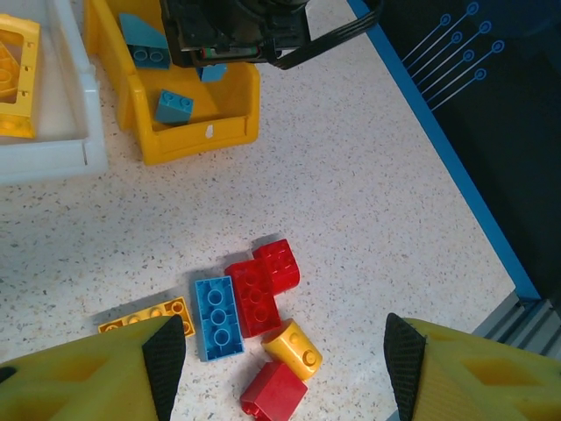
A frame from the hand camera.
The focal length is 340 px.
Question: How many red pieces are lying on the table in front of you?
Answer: Three red pieces

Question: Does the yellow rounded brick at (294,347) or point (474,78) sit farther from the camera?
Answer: point (474,78)

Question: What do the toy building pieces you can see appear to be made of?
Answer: Hard plastic

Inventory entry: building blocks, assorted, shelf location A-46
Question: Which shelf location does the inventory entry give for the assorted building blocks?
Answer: A-46

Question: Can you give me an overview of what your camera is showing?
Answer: I see a pale speckled tabletop with a loose cluster of colourful building blocks between my two gripper fingers. Further up there is a yellow bin with blue pieces in it, next to a white container holding yellow pieces. A dark panel with a blue edge runs along the right side.

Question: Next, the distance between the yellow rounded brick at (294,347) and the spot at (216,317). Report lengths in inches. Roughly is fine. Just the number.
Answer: 3

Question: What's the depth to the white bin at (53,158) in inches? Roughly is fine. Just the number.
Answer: 10

